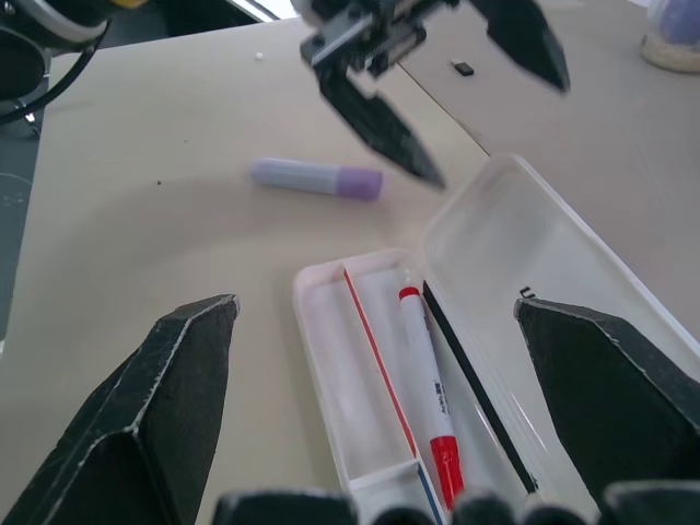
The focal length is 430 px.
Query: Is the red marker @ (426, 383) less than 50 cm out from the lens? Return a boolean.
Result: true
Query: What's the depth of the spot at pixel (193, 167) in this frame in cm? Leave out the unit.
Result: 39.0
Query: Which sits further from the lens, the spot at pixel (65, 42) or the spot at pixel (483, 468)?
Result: spot at pixel (65, 42)
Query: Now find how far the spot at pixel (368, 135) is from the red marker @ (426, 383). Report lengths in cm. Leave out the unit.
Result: 13.7
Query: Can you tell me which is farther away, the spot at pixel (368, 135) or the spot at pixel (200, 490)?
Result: spot at pixel (368, 135)
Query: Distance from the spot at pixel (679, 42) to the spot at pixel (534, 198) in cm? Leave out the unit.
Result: 42.4
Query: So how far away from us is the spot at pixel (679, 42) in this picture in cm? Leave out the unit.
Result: 48.5
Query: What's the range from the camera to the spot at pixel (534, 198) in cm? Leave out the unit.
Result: 23.7
